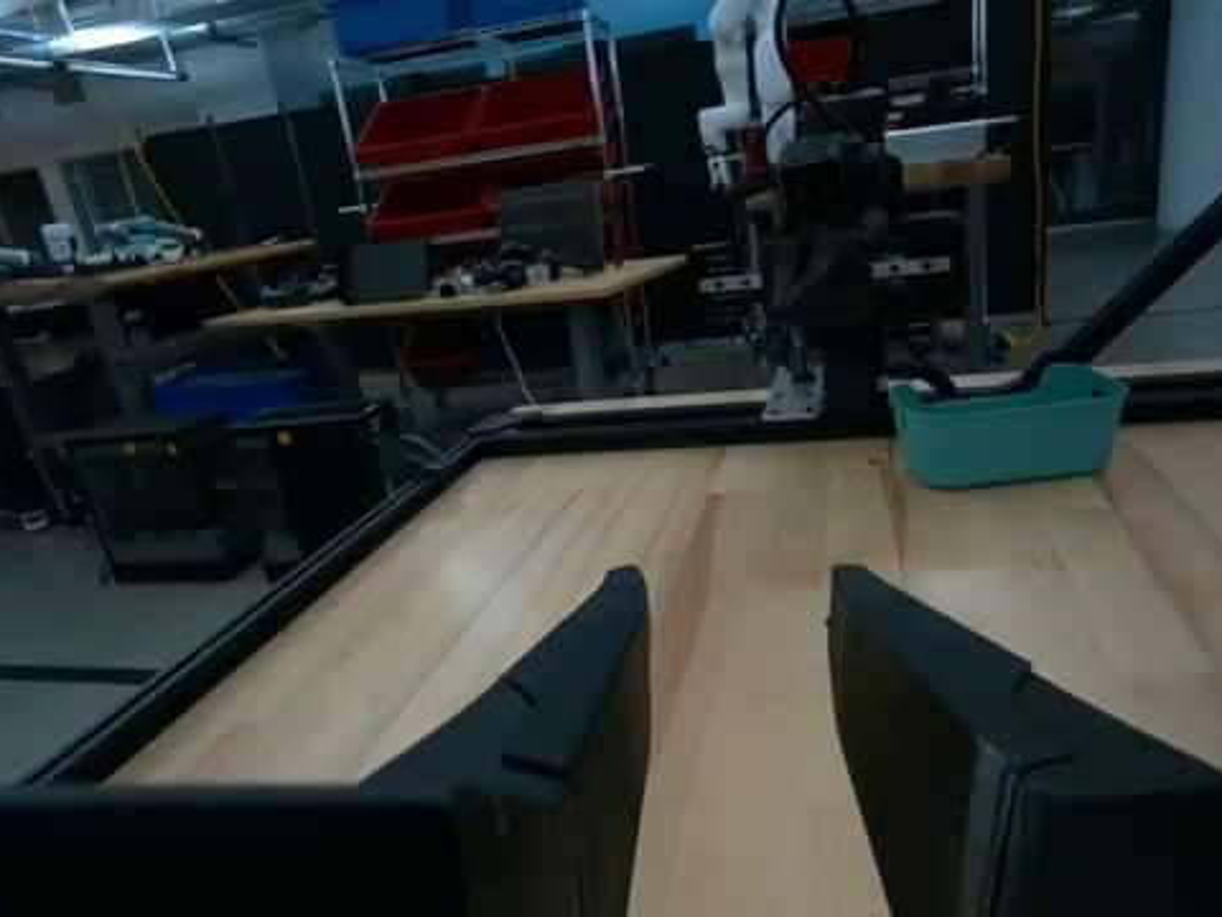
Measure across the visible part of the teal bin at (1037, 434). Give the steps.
True size ≈ 15.2 cm
Edge pixels: (899, 439), (1122, 414)
Size in pixels = √((1122 − 899)² + (439 − 414)²) = 224 px
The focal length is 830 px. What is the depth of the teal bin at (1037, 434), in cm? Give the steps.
Depth = focal length × true size ÷ size in pixels = 830 × 15.2 ÷ 224 = 56.3 cm
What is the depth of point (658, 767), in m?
0.36
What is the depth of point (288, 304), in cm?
336.2
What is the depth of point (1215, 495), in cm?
53.1
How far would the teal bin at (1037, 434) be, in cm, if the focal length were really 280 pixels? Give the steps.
Depth = focal length × true size ÷ size in pixels = 280 × 15.2 ÷ 224 = 19.0 cm
